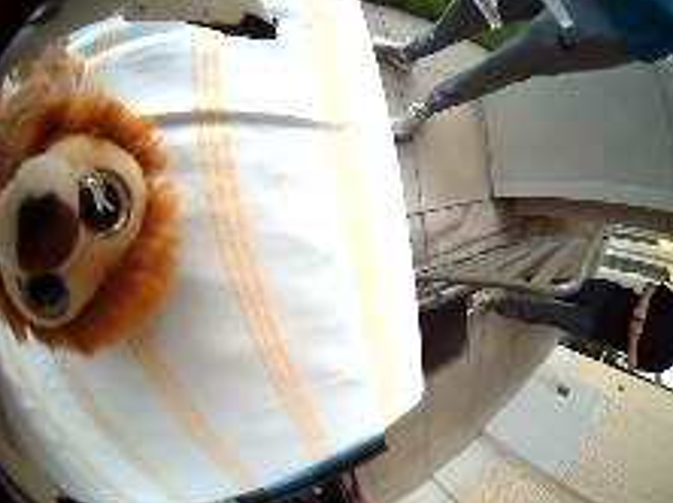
What distance is the surface at column 241, row 401 from the camera at, in centimeters? Roughly is fine. Digits only.
11
Q: distance between the surface at column 241, row 401 and the surface at column 265, row 301, in centimeters? Roughly is fine. Digits only.
6
If you measured straight from the surface at column 501, row 219 to the surface at column 371, row 65 with a ruler, what would you get, in centimeters? Roughly is fine. Digits only.
169
